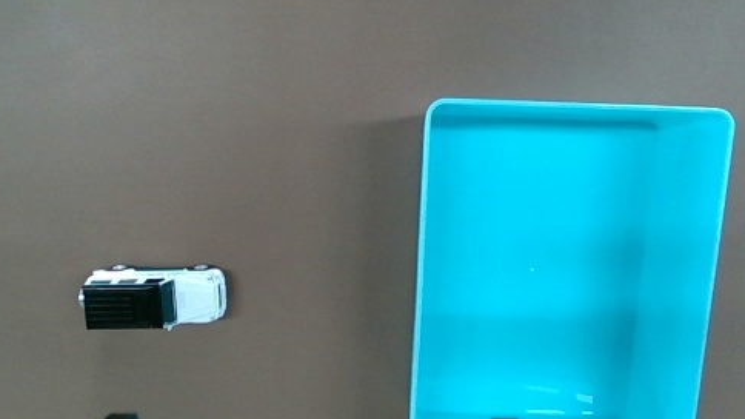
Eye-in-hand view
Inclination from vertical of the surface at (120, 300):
89 deg
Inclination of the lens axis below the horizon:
81 deg
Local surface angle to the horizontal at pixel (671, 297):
82 deg
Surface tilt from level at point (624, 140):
1 deg
